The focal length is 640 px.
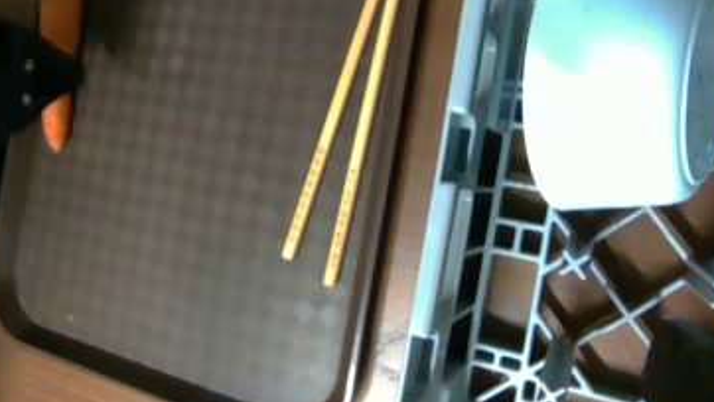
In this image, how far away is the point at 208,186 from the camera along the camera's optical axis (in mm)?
422

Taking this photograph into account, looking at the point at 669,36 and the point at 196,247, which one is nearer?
the point at 669,36

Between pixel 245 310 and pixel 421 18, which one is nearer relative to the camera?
pixel 421 18

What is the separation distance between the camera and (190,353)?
0.430 metres

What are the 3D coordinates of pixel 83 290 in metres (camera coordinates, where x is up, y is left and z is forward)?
(-0.065, 0.200, 0.462)

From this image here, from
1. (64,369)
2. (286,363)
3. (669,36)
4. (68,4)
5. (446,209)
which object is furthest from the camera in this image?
(64,369)

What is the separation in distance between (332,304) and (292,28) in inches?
6.83

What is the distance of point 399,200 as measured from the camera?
1.246ft

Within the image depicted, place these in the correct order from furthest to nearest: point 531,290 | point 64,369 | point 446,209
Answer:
point 64,369, point 531,290, point 446,209

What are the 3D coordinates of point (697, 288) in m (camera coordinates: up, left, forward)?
(-0.040, -0.158, 0.311)

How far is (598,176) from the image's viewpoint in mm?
233

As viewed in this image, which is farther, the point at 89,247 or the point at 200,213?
the point at 89,247

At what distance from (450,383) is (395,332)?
0.215 ft

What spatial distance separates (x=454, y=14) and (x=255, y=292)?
21.0cm

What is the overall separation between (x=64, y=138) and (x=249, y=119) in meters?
0.156

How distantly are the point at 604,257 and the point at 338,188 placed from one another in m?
0.151

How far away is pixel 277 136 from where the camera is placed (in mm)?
404

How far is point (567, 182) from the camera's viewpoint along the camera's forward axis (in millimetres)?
241

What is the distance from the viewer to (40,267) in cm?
47.7

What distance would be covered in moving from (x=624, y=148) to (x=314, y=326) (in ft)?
0.757

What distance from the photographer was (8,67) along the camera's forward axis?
1.126 ft

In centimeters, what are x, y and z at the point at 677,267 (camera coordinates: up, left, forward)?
(-3.2, -15.7, 32.7)

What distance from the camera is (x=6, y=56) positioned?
340mm
